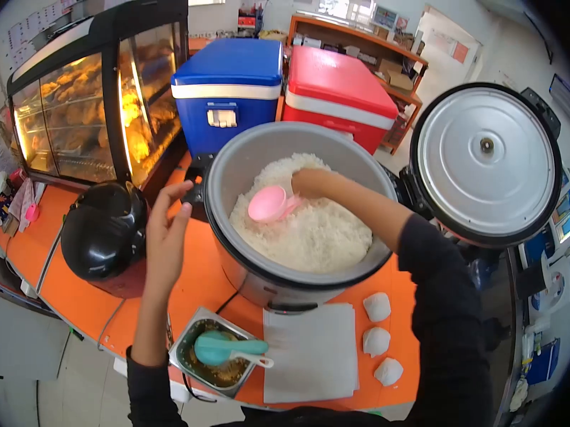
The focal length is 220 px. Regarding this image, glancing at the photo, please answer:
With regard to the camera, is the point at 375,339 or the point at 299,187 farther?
the point at 375,339

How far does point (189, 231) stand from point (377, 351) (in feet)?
2.169

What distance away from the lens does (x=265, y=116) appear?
0.585 m

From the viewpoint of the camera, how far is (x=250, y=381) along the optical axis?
410mm

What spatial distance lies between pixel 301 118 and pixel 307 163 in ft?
0.425

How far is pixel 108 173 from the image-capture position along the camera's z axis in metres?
0.552

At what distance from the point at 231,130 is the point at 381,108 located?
17.21 inches

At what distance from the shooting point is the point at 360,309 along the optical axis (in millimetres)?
573

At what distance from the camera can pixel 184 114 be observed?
0.565m

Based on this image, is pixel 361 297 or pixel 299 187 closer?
pixel 299 187

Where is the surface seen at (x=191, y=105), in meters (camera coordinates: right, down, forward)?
(-0.262, -0.316, 0.534)

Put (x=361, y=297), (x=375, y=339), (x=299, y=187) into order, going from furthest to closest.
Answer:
(x=361, y=297)
(x=375, y=339)
(x=299, y=187)

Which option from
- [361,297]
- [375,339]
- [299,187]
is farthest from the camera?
[361,297]

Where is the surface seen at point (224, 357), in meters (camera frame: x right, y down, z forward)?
(-0.133, 0.333, 0.412)

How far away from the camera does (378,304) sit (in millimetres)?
548

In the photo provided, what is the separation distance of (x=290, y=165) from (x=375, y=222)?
30.6 centimetres

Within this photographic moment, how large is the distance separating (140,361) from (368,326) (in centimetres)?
58.4

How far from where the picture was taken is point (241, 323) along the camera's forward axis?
0.523m

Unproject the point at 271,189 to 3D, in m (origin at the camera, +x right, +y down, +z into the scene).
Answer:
(-0.031, -0.057, 0.524)

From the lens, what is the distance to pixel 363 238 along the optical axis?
0.418 metres

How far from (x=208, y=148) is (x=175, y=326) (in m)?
0.544

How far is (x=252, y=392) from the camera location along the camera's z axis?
39.9cm
